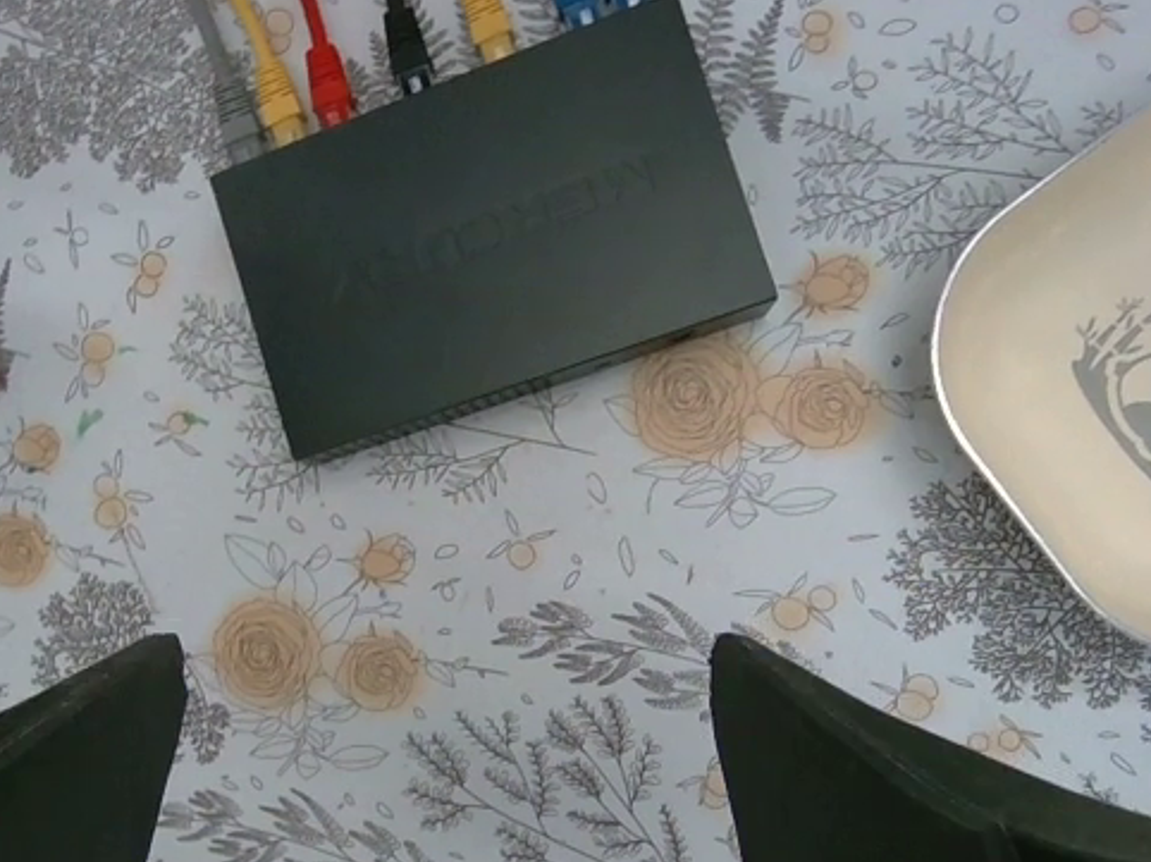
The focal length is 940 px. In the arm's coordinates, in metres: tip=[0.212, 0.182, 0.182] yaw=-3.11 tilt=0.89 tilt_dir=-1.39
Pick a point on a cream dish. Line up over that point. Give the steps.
Cream dish: pixel (1097, 407)
Going straight down, the gripper lands at: (544, 596)
Gap right in the image ~ 0.169 m
Gap up in the image ~ 0.060 m
Image right, in the arm's axes = (cos(yaw), sin(yaw)) = (cos(-3.11), sin(-3.11)) = (-1.000, -0.032)
Image up, in the arm's axes = (-sin(yaw), cos(yaw)) = (0.032, -1.000)
Move = gap right * image right + gap up * image up = 0.169 * (-1.000, -0.032) + 0.060 * (0.032, -1.000) = (-0.167, -0.065) m
Target = tip + move = (0.212, 0.182) + (-0.167, -0.065) = (0.045, 0.117) m
Length of the move = sqrt((-0.167)**2 + (-0.065)**2) = 0.179 m
Already lined up (within 0.02 m)? 0.179 >= 0.02, so no
